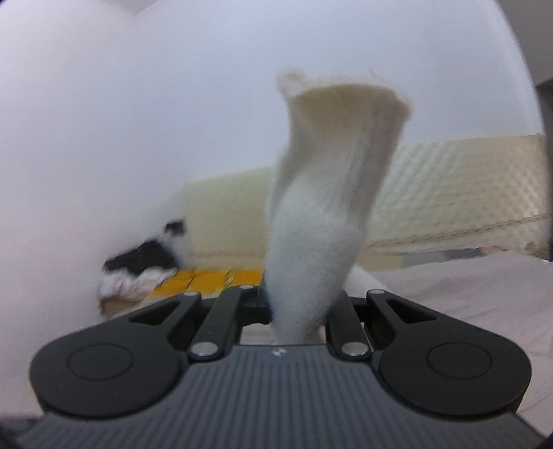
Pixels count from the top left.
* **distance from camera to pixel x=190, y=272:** 117.4 centimeters.
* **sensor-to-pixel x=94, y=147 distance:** 116.2 centimeters.
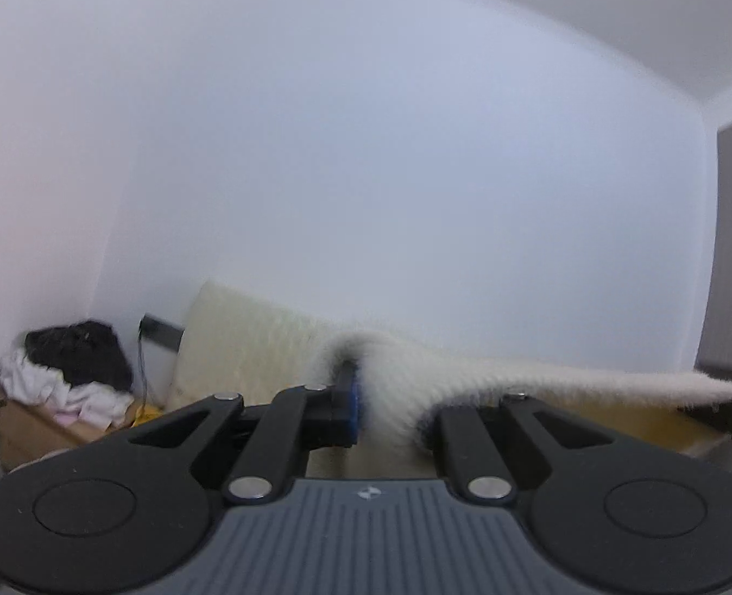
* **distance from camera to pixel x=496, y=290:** 124.7 centimeters.
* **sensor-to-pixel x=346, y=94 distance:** 125.4 centimeters.
